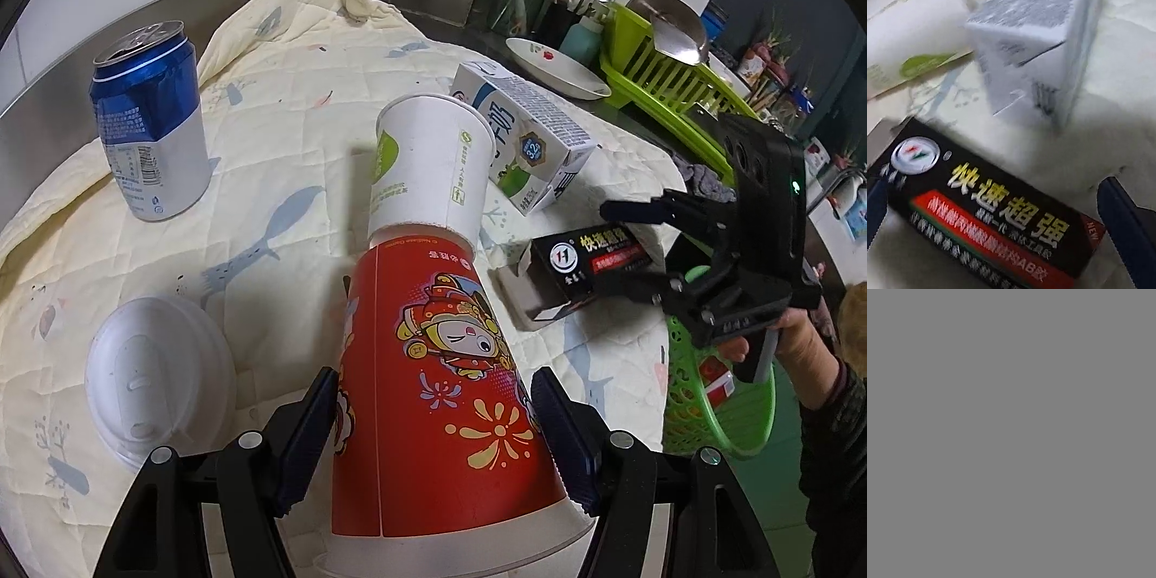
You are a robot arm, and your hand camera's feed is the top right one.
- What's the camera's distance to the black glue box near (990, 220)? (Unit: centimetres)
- 11.0 centimetres
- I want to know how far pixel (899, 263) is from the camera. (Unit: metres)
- 0.124 metres
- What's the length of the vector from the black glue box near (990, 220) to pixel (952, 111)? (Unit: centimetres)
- 8.0 centimetres
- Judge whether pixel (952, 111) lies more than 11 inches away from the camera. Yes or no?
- no
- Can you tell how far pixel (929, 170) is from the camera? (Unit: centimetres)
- 12.4 centimetres
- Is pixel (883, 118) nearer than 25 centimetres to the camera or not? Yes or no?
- yes
